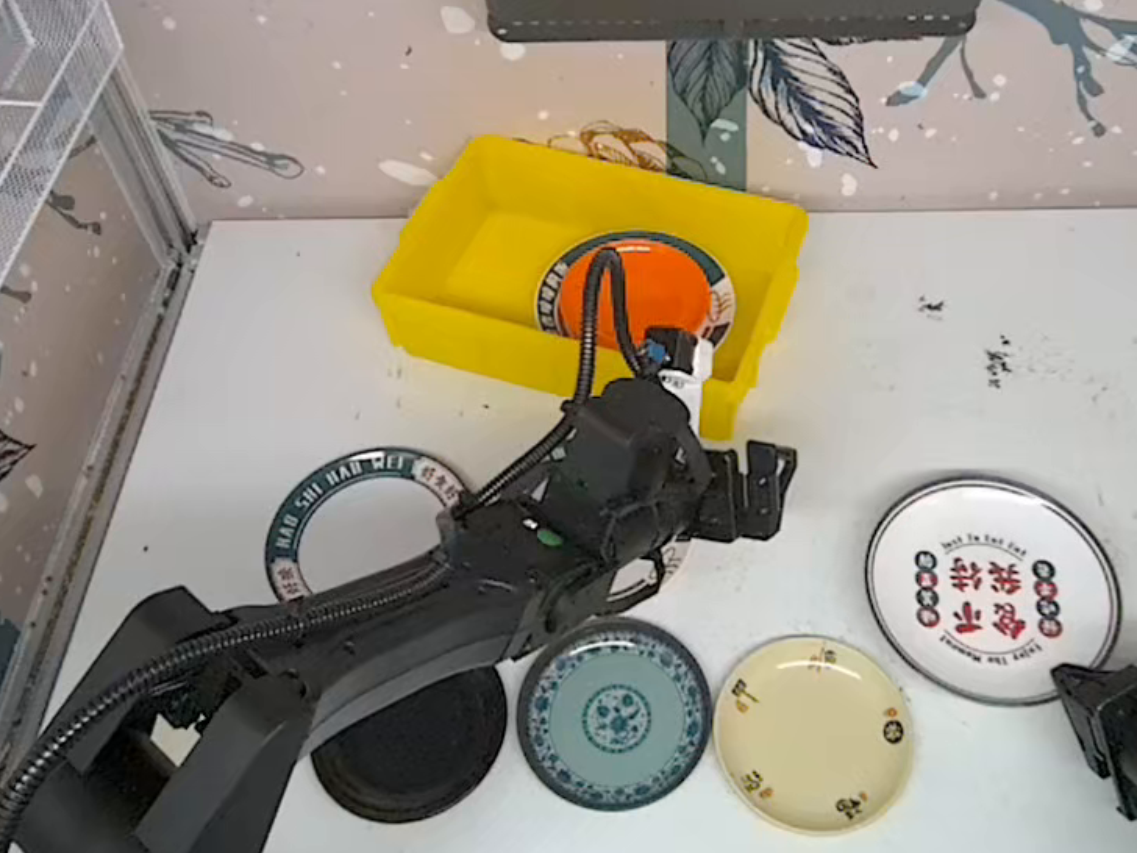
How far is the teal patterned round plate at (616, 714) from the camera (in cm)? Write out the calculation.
Actual span ≈ 14.7 cm
Edges: (547, 782), (684, 645)
Apparent span = √((684 - 547)² + (782 - 645)²) = 194 px
Focal length ≈ 1140 px
Distance from the camera = focal length × actual span / apparent span = 1140 × 14.7 / 194 = 86.4 cm
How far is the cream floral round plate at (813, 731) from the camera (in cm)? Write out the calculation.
Actual span ≈ 14.4 cm
Edges: (743, 661), (883, 801)
Apparent span = √((883 - 743)² + (801 - 661)²) = 198 px
Distance from the camera = focal length × actual span / apparent span = 1140 × 14.4 / 198 = 82.9 cm
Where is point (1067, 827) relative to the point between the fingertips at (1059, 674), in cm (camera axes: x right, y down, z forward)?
-0.7, 10.2, -3.5
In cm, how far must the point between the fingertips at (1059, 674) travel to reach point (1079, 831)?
11.1
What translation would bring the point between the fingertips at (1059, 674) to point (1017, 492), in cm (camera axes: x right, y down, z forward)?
-0.3, -12.5, 9.3
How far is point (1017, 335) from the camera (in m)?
1.142
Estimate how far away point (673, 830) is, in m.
0.837
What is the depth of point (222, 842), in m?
0.454
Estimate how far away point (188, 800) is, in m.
0.444
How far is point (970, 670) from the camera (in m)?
0.872
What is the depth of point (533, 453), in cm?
69.8
